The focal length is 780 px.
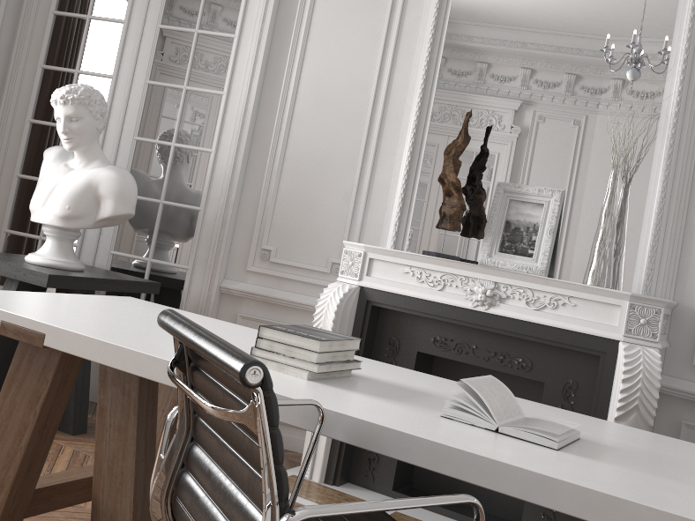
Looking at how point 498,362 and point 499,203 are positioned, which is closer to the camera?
point 498,362

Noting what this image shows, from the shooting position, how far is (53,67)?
14.9 ft

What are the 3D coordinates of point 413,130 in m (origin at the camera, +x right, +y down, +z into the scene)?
(0.35, -0.68, 4.06)

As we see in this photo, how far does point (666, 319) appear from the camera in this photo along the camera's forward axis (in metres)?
3.50

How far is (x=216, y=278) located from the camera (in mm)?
4283

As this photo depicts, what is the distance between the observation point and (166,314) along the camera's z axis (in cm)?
144

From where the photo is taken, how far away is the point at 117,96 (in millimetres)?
4462

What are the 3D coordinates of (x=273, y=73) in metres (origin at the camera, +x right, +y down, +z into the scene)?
(-0.42, -1.06, 4.34)

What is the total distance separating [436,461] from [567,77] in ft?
8.77

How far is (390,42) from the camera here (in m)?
4.21

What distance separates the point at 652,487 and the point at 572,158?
7.88 ft

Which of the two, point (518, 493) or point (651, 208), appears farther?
point (651, 208)

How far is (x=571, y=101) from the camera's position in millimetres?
3743

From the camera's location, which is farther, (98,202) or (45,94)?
(45,94)

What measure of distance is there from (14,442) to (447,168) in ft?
7.51

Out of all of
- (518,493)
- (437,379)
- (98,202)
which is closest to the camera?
(518,493)

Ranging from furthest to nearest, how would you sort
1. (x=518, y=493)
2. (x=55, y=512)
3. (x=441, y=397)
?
(x=55, y=512)
(x=441, y=397)
(x=518, y=493)

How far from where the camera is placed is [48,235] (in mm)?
3819

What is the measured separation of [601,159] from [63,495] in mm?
2676

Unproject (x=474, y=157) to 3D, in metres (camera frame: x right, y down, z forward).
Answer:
(0.65, -0.53, 3.94)

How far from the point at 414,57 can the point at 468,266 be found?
4.34ft

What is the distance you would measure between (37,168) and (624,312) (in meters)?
3.33

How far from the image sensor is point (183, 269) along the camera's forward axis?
4353mm
